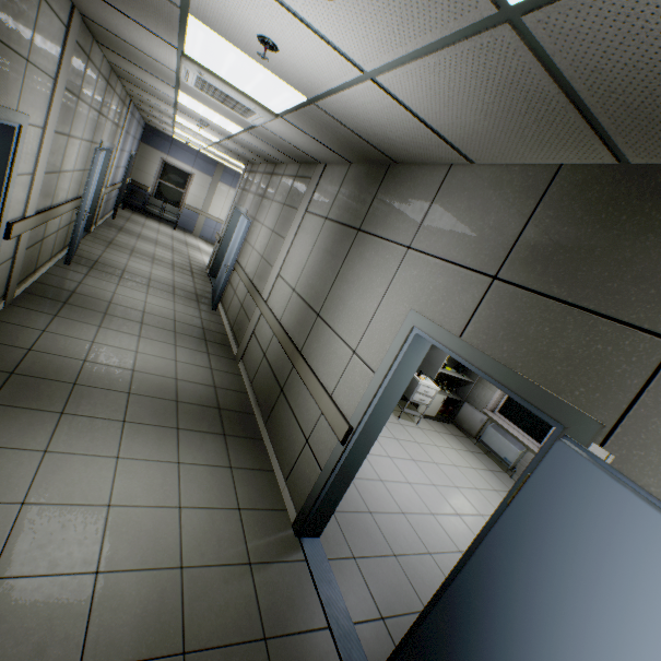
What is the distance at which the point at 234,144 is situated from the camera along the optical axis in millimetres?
7444

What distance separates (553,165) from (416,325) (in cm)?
122

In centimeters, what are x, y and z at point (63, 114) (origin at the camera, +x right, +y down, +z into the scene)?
(-317, -257, 415)

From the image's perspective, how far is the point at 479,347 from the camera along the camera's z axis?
6.86ft

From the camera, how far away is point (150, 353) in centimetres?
471

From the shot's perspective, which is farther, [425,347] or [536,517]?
[425,347]

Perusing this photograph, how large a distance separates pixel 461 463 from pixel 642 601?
5.27 metres

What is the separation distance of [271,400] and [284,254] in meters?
2.23

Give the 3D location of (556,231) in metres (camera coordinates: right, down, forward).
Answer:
(1.21, -0.53, 1.91)

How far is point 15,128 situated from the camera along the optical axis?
306 centimetres

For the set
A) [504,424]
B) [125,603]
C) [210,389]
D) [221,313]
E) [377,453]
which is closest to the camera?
[125,603]

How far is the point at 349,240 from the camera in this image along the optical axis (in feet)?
12.4

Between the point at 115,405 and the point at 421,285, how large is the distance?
125 inches

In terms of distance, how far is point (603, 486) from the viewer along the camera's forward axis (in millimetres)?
1328

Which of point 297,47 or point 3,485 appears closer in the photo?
point 297,47

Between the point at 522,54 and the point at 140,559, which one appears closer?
the point at 522,54

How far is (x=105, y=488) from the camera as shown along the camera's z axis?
8.57 feet

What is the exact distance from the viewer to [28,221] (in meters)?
3.95

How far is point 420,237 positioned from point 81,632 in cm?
326

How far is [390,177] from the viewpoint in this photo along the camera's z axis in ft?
11.3

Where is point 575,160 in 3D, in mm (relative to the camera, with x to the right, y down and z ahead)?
(1281, -891, 1866)

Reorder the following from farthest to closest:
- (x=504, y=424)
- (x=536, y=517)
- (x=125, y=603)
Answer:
(x=504, y=424) > (x=125, y=603) > (x=536, y=517)

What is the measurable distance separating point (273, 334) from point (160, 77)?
3.68 metres
